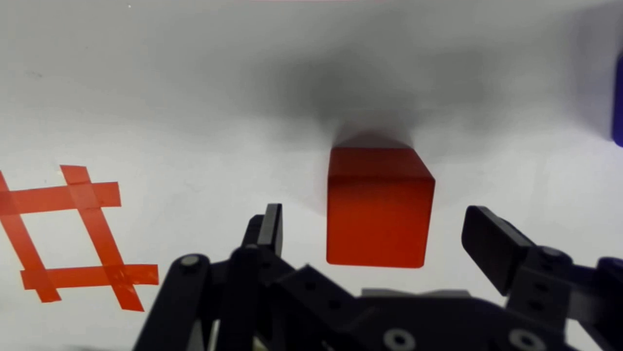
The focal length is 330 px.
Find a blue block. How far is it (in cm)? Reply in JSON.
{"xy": [618, 102], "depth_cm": 17.6}
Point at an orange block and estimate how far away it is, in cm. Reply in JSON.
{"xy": [379, 222], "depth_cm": 16.2}
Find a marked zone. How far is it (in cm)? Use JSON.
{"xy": [68, 239], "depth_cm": 24.6}
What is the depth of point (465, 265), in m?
0.22
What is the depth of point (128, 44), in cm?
19.2
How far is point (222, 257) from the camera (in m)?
0.24
